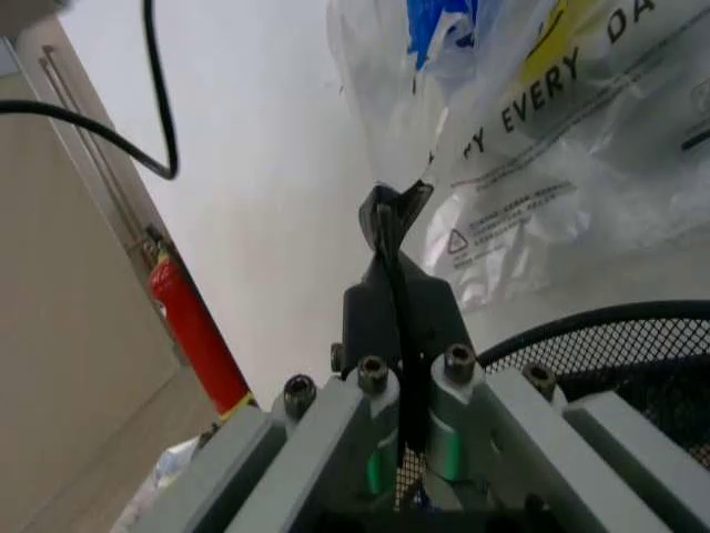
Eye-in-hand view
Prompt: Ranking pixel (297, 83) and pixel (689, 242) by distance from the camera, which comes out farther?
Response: pixel (297, 83)

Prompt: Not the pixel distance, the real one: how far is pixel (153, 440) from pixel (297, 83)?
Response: 1.413m

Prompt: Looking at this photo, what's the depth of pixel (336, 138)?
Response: 0.523m

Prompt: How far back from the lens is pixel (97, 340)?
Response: 1.689m

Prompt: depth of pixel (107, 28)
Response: 0.653m

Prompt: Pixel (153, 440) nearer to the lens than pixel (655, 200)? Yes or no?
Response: no

